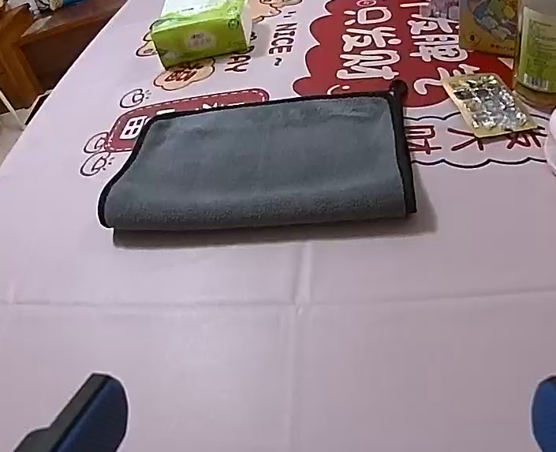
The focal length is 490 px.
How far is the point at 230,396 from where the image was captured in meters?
0.339

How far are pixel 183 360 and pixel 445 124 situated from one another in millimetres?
349

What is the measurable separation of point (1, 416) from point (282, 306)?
11.02 inches

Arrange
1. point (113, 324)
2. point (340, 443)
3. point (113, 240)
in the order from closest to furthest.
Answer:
point (340, 443) → point (113, 324) → point (113, 240)

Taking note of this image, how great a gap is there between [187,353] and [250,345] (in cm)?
5.2

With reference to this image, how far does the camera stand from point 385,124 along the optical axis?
478 mm

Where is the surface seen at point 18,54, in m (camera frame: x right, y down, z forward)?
(-1.460, -0.946, 2.284)

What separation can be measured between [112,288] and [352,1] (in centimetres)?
58.5

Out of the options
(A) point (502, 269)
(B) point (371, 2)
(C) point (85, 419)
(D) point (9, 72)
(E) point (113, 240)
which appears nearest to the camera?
(C) point (85, 419)

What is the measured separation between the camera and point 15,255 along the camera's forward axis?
49.6 cm

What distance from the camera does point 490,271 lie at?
358 mm

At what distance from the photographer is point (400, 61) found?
576mm

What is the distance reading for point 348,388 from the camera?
12.72 inches

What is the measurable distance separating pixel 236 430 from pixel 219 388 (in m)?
0.036

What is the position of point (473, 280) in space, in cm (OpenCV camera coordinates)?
(15.3, 4.3, 35.7)

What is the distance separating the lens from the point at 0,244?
1.690 feet

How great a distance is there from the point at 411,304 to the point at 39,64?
8.695ft

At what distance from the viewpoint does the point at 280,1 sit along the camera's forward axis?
2.541 feet

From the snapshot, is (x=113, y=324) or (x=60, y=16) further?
(x=60, y=16)

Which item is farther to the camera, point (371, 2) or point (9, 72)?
point (9, 72)

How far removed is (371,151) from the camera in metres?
0.451

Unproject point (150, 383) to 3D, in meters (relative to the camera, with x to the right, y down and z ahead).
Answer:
(-0.103, 0.123, 0.359)

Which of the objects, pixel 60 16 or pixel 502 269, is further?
pixel 60 16
